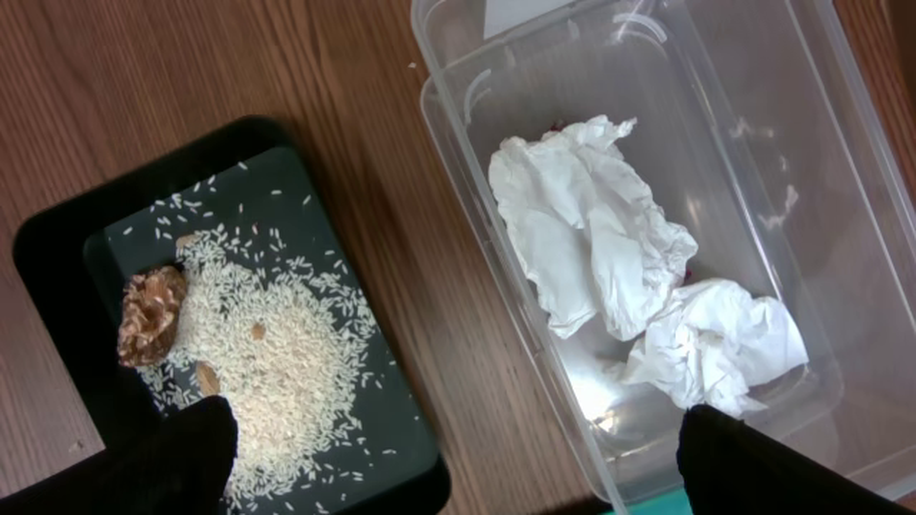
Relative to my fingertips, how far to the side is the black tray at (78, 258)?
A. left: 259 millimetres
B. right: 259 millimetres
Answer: A
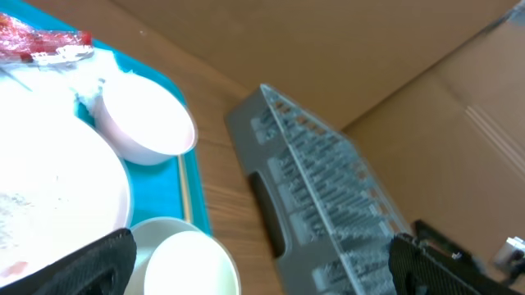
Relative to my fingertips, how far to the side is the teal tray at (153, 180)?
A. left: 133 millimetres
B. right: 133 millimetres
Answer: A
